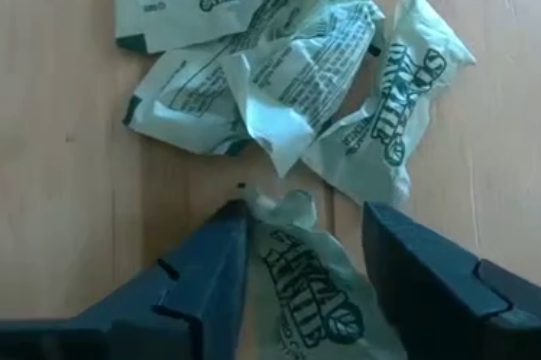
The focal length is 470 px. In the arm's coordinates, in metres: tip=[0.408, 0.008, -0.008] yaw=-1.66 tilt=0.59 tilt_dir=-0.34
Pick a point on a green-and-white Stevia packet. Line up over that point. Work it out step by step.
Green-and-white Stevia packet: at (358, 155)
Going straight down, the gripper lands at: (316, 226)
Error right in the picture: about 0.009 m
Error up in the picture: about 0.017 m
Picture right, in the arm's axes = (cos(yaw), sin(yaw)) = (cos(-1.66), sin(-1.66)) = (-0.089, -0.996)
Picture up, in the arm's axes = (-sin(yaw), cos(yaw)) = (0.996, -0.089)
Move = error right * picture right + error up * picture up = 0.009 * (-0.089, -0.996) + 0.017 * (0.996, -0.089) = (0.016, -0.010) m
Target = tip + move = (0.408, 0.008) + (0.016, -0.010) = (0.424, -0.002) m
Distance to move = sqrt(0.016^2 + (-0.010)^2) = 0.019 m
Lined up already (within 0.02 m)? 0.019 < 0.02, so yes
